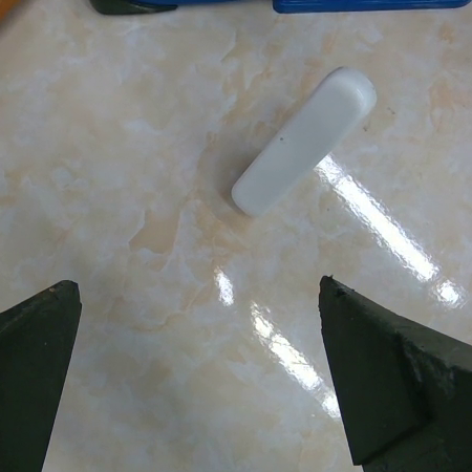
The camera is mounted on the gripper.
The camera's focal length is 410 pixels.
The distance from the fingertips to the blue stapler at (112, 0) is 9.3 inches.
